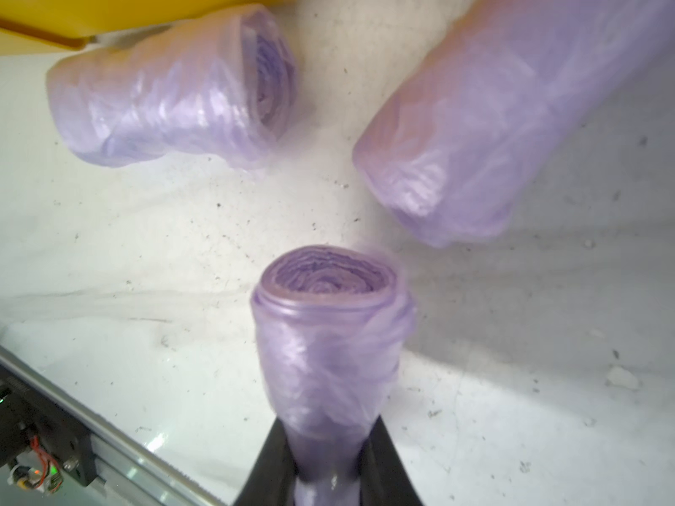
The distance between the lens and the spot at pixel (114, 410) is 0.215 m.
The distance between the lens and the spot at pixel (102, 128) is 0.103 m.
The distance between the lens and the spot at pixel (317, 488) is 0.069 m.
